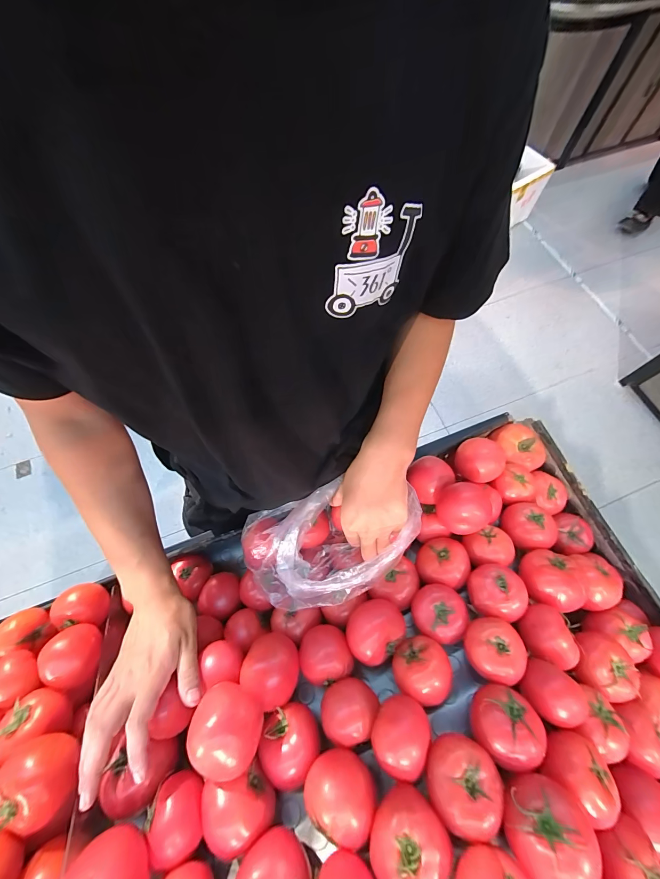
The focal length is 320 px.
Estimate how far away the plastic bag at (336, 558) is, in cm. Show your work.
Edges: (253, 579), (420, 504)
Actual size: about 24.9 cm
Size in pixels = sqrt((420 - 253)^2 + (579 - 504)^2) = 183 px
Depth = focal length * actual size / size in pixels = 320 * 24.9 / 183 = 43.5 cm
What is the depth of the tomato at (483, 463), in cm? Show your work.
Edges: (454, 460), (506, 460)
Actual size: about 8.4 cm
Size in pixels = 506 - 454 = 52 px
Depth = focal length * actual size / size in pixels = 320 * 8.4 / 52 = 51.7 cm
